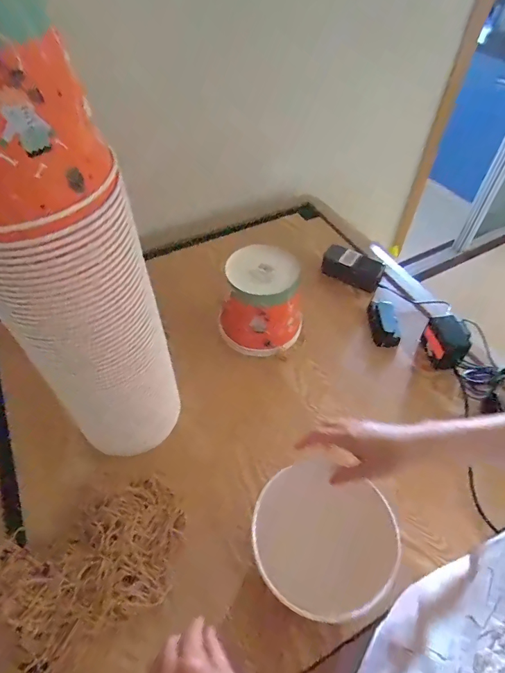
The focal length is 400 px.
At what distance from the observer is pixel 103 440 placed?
1.981ft

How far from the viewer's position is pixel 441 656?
29.2 cm

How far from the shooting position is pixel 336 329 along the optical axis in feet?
2.60

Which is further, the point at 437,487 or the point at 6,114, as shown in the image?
the point at 437,487

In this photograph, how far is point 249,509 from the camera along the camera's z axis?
0.60m

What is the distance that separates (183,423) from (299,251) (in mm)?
574

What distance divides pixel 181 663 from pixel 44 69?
0.46m

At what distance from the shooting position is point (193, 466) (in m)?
0.63

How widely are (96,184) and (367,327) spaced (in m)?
0.61

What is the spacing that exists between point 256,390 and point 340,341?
0.20 m

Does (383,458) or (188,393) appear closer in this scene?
(383,458)

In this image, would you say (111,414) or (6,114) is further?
(111,414)

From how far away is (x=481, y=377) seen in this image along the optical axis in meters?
0.72

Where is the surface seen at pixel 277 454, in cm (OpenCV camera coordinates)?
(4.0, 19.3, 65.6)

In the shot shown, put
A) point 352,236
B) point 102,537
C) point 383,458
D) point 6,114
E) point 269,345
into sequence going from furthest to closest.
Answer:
point 352,236 → point 269,345 → point 102,537 → point 383,458 → point 6,114

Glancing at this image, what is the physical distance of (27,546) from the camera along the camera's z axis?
0.55 m

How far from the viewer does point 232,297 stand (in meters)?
0.69

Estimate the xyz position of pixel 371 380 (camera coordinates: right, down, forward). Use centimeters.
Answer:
(22.2, 8.2, 75.2)

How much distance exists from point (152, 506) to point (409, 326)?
578mm

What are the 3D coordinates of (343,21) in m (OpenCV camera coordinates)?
(0.114, -0.397, 0.506)

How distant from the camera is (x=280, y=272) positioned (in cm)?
69.7

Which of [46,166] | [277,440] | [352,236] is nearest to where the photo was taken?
[46,166]

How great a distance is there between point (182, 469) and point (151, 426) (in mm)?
82
